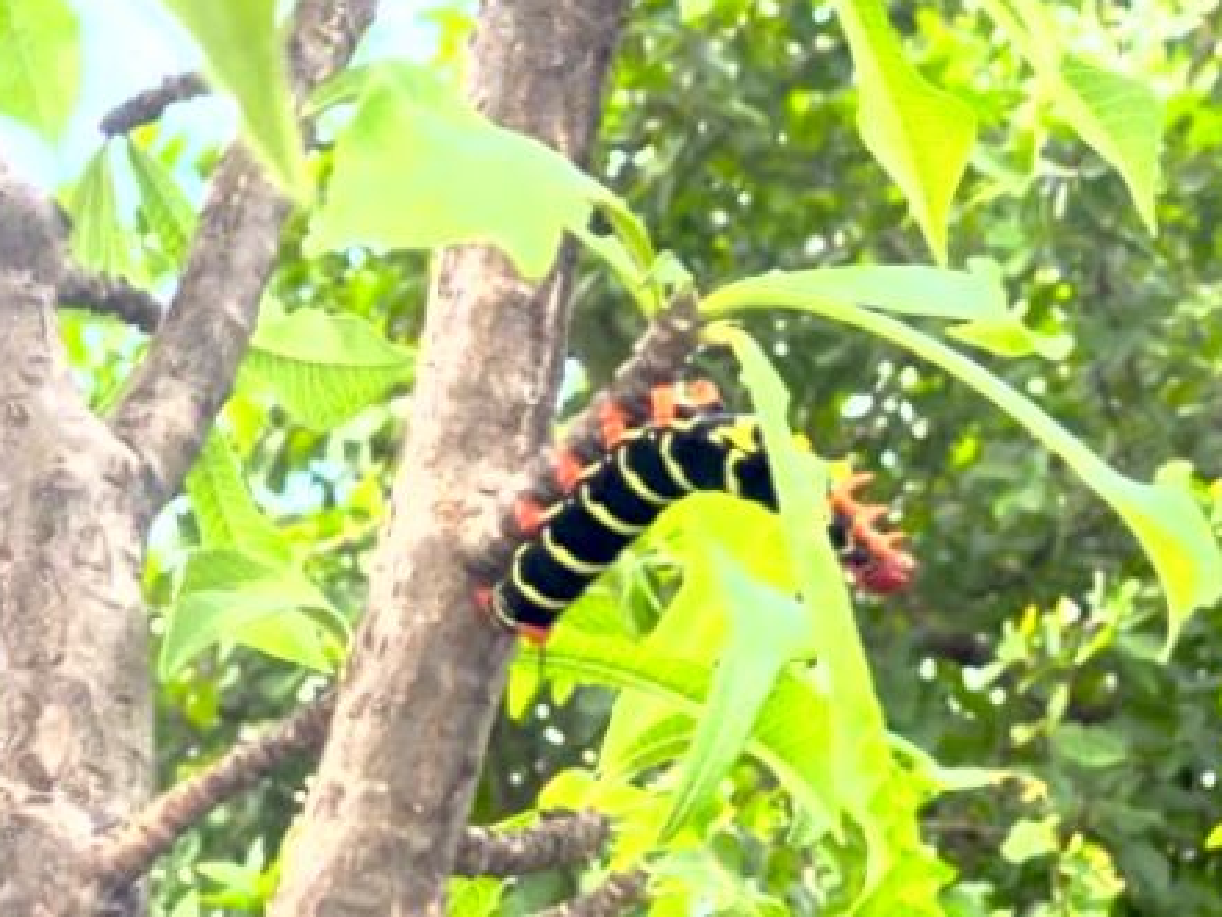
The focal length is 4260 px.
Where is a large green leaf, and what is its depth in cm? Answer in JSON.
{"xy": [1120, 494], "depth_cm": 115.5}
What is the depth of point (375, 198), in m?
0.97
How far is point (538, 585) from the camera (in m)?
1.12
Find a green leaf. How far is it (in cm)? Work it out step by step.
Pixel: (824, 608)
Opposite edges: (741, 331), (879, 885)
Size in the image = sqrt((879 - 741)**2 + (885 - 331)**2) = 571 px
Actual size ~ 14.5 cm
Depth = focal length * actual size / size in the image = 4260 * 14.5 / 571 = 108.2 cm
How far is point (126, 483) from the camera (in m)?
1.25
